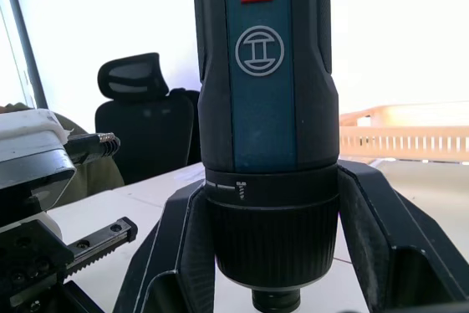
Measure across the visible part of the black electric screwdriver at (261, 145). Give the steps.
Actual size ≈ 3.5 cm
Edges: (201, 148), (338, 142)
Size in pixels = √((338 − 201)² + (148 − 142)²) = 137 px
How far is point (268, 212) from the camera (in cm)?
8.0
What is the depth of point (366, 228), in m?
0.068
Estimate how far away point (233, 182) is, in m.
0.080
